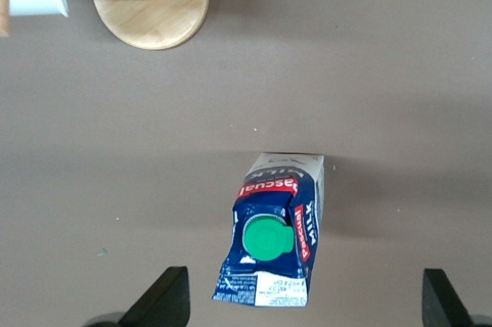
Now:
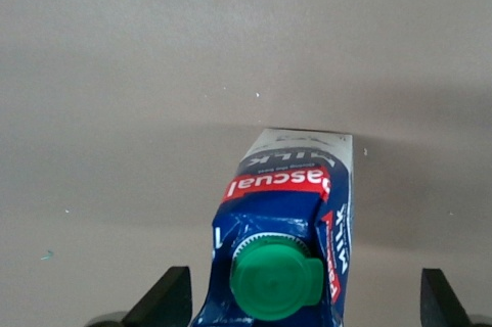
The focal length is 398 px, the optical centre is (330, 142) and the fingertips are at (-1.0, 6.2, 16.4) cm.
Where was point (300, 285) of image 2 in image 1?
[280, 240]
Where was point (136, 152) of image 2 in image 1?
[168, 174]
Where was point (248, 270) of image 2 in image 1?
[252, 233]
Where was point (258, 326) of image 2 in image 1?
[258, 265]
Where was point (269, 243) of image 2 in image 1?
[263, 219]
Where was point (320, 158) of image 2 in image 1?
[293, 172]
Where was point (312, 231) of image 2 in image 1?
[287, 212]
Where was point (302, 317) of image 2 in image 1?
[282, 259]
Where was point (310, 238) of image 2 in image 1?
[286, 216]
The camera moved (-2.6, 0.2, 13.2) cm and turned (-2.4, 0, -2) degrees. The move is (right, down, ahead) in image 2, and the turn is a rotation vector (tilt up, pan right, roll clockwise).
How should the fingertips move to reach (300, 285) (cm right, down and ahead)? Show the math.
Same point in image 1: (280, 240)
Lens distortion: small
With the camera's turn undone = (280, 240) rotated by (2.4, 0, 2) degrees = (277, 221)
Shift in y = 221 - 285 = -64 px
Pixels from centre = 221 - 142 = 79 px
Depth = (focal length · move down - pixels from centre · move ahead) / shift = (398 · 0.2 - 79 · 13.2) / (-64) = (79.6 - 1042.8) / (-64) = -963.2 / (-64) = 15.1 cm
Right of the camera = (x - centre x) · depth / focal length = (300 - 330) · 15.1 / 398 = -1.1 cm
Down from the camera = (y - centre y) · depth / focal length = (285 - 142) · 15.1 / 398 = 5.4 cm
From the fingertips = (right, down, depth) - fingertips = (-1.1, 5.4, 15.1) - (-1.0, 6.2, 16.4) = (-0.1, -0.8, -1.3) cm
Is that point where the fingertips would close? yes
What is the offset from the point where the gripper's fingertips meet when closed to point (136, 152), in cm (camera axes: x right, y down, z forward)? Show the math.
Same point in image 1: (168, 174)
Lens distortion: small
With the camera's turn undone = (168, 174) rotated by (2.4, 0, 2) degrees = (168, 152)
Shift in x = 168 - 136 = 32 px
Pixels from centre = 168 - 330 = -162 px
Depth = (focal length · move right - pixels from centre · move ahead) / shift = (398 · (-2.6) - (-162) · 13.2) / 32 = (-1034.8 - (-2138.4)) / 32 = 1103.6 / 32 = 34.5 cm
Right of the camera ≈ -17.0 cm
Down from the camera ≈ 0.9 cm
From the fingertips = (right, down, depth) - fingertips = (-17.0, 0.9, 34.5) - (-1.0, 6.2, 16.4) = (-16.0, -5.3, 18.1) cm
Is that point where the fingertips would close? no
